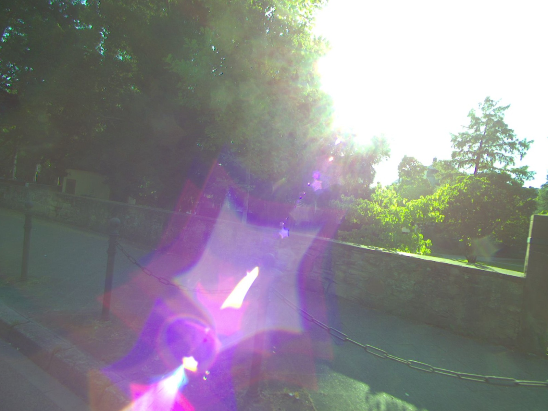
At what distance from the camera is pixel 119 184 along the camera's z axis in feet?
44.3

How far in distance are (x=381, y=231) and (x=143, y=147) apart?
9.13m

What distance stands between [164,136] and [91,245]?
6.09 meters

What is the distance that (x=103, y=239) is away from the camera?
342 inches

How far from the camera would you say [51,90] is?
1208 cm

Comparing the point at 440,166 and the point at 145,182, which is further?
the point at 440,166

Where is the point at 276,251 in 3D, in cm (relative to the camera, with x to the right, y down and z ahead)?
(6, 81, 616)

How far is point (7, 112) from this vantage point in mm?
16101

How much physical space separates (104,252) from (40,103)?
787 cm

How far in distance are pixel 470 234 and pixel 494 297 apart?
3027 centimetres

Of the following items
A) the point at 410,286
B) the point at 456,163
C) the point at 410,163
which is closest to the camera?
the point at 410,286

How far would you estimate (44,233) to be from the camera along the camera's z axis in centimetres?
860

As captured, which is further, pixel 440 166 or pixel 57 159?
pixel 440 166

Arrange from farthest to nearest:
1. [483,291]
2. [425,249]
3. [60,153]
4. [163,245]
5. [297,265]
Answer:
[60,153] > [163,245] > [425,249] > [297,265] > [483,291]

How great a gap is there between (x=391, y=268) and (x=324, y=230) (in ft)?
132

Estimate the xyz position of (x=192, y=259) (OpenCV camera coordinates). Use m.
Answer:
(-1.74, 1.12, 7.36)

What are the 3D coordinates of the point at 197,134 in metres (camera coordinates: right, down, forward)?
(-2.88, -2.59, 12.97)

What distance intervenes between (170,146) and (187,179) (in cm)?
134

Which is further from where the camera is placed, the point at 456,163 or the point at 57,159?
the point at 456,163

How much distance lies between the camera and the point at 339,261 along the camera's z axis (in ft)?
17.7

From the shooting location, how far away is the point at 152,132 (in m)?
12.7

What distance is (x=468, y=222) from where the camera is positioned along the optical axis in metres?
31.2

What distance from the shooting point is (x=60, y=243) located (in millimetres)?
7630
